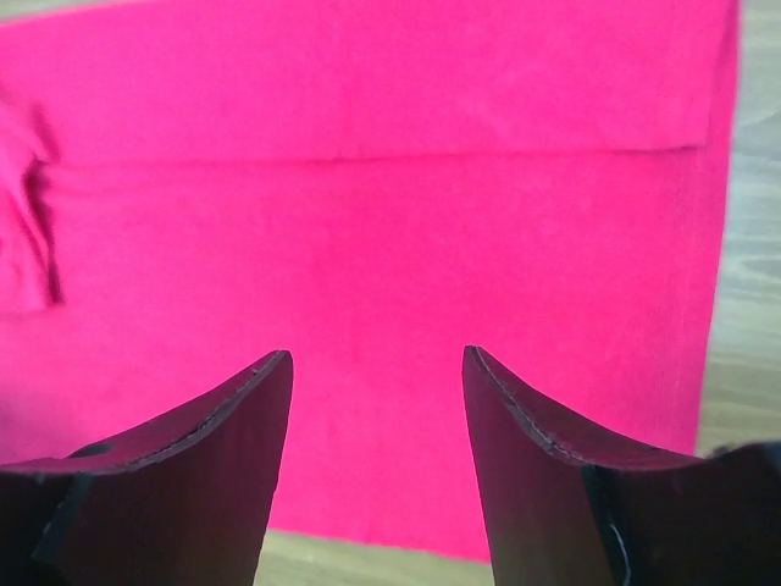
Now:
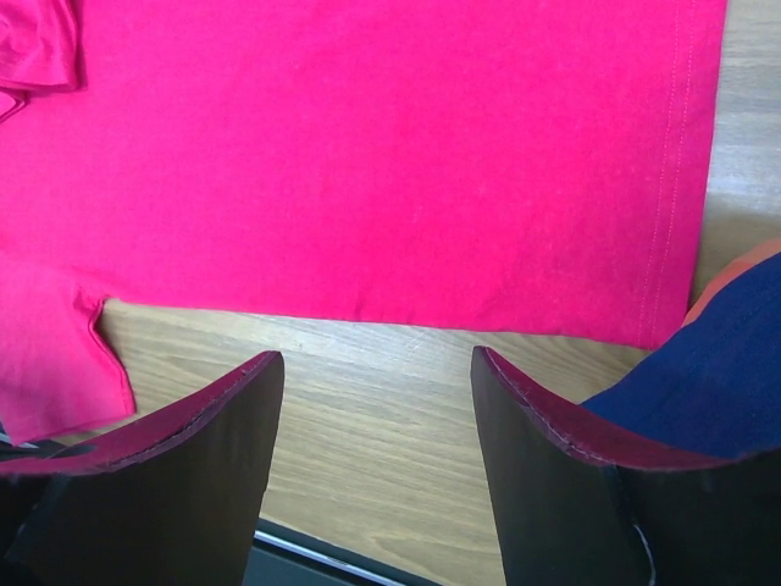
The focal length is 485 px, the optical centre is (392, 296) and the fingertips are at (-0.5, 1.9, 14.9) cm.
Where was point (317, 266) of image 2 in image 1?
[328, 496]
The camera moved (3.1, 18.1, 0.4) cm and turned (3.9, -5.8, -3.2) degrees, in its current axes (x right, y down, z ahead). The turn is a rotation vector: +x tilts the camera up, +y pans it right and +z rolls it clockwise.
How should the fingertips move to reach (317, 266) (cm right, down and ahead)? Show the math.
In image 1: (328, 496)
Lens distortion: small
Without the rotation = (328, 496) rotated by (-3.9, 5.8, 3.2) degrees = (364, 531)
Shift in y = 531 - 266 = 265 px
Pixels from centre = 531 - 296 = 235 px
Depth = (focal length × move down - pixels from centre × move ahead) / shift = (485 × 18.1 - 235 × 0.4) / 265 = (8778.5 - 94) / 265 = 8684.5 / 265 = 32.8 cm
Right of the camera = (x - centre x) × depth / focal length = (317 - 392) × 32.8 / 485 = -5.1 cm
Down from the camera = (y - centre y) × depth / focal length = (266 - 296) × 32.8 / 485 = -2.0 cm
From the fingertips = (right, down, depth) - fingertips = (-5.1, -2.0, 32.8) - (-0.5, 1.9, 14.9) = (-4.6, -3.9, 17.9) cm
Would closing now pinch that exact spot? no
